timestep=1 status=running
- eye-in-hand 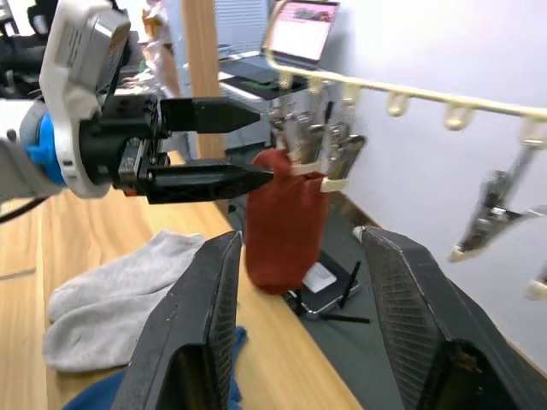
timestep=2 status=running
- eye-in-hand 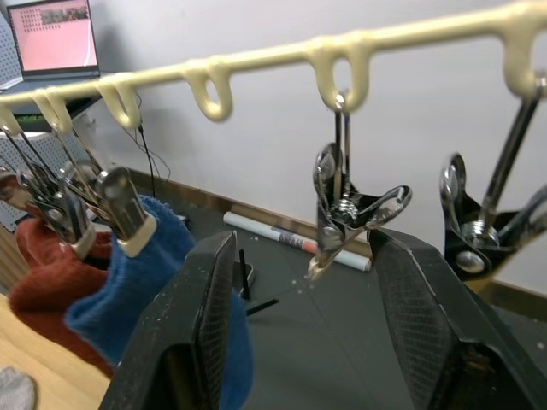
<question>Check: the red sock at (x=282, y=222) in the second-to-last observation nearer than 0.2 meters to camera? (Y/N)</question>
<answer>N</answer>
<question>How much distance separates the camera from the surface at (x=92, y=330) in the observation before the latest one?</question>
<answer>Depth: 0.336 meters.</answer>
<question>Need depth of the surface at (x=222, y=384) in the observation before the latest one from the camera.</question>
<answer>Estimated at 0.068 meters.</answer>
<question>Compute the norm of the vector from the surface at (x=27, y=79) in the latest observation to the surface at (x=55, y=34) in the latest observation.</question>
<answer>~0.207 meters</answer>
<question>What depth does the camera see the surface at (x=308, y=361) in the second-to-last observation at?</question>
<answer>0.325 meters or so.</answer>
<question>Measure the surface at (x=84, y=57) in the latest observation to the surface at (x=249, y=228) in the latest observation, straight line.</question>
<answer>Looks like 0.793 meters.</answer>
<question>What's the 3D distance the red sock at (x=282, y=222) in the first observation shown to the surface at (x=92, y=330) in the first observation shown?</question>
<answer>0.223 meters or so.</answer>
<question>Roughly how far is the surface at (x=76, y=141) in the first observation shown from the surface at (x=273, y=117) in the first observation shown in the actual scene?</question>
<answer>Best guess: 0.141 meters.</answer>
